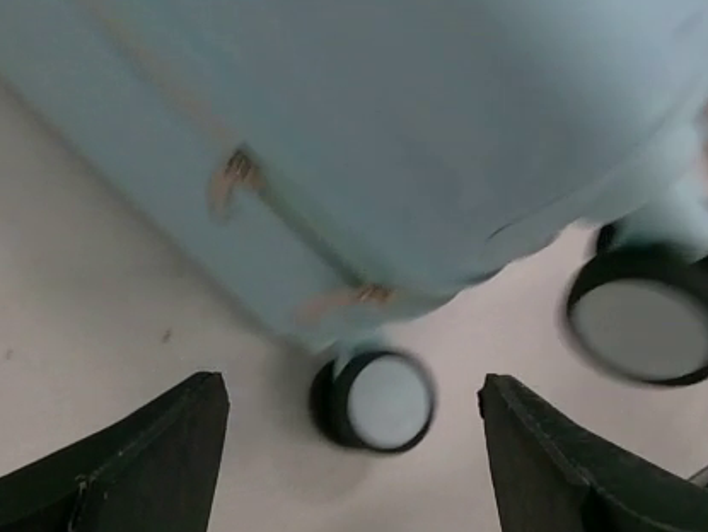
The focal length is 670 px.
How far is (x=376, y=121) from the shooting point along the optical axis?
20.4 cm

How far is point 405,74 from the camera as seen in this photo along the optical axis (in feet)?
0.620

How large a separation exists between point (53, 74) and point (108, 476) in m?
0.245

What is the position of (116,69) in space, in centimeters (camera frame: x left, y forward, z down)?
(8.9, 25.8, -7.3)

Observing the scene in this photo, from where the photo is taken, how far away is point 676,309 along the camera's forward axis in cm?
20.7

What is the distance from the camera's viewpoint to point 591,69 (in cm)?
17.0

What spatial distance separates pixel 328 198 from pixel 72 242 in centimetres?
16.1

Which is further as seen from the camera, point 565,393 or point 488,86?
point 565,393

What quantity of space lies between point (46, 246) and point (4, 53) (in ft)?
0.285

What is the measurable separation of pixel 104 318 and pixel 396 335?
17.0cm

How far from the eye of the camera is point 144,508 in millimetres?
99

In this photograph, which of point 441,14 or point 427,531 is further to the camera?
point 427,531

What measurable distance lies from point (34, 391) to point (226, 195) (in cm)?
13.2

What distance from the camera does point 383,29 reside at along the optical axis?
0.600 ft

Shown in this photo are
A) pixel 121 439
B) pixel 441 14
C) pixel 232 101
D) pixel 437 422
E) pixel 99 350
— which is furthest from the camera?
pixel 437 422

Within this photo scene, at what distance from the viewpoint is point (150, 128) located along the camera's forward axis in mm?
269

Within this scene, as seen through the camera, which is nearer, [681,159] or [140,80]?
[681,159]

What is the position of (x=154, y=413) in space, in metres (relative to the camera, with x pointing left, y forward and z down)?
(0.035, 0.116, 0.026)

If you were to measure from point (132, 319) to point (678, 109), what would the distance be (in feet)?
0.854

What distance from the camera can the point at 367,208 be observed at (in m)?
0.230

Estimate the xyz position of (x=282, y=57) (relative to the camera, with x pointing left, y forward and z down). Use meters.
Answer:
(0.021, 0.207, -0.063)

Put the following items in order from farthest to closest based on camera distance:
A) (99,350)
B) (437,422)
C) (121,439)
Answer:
1. (437,422)
2. (99,350)
3. (121,439)

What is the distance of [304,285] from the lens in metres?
0.278
